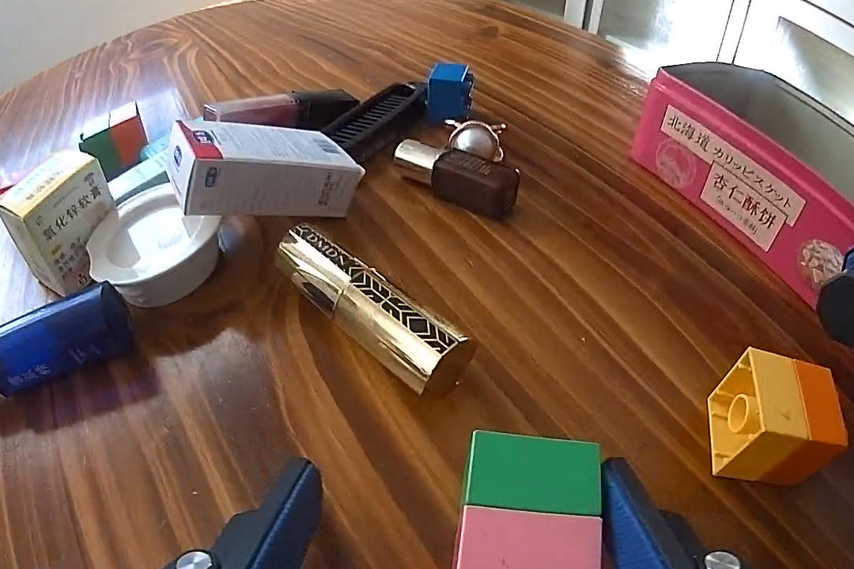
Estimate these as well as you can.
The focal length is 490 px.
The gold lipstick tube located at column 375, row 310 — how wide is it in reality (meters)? 0.022 meters
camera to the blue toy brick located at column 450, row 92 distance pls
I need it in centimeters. 25.2 centimeters
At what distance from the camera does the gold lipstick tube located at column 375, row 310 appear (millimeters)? 147 millimeters
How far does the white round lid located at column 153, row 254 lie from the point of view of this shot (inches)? 6.3 inches
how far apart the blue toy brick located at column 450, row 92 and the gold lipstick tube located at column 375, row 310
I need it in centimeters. 17.0 centimeters
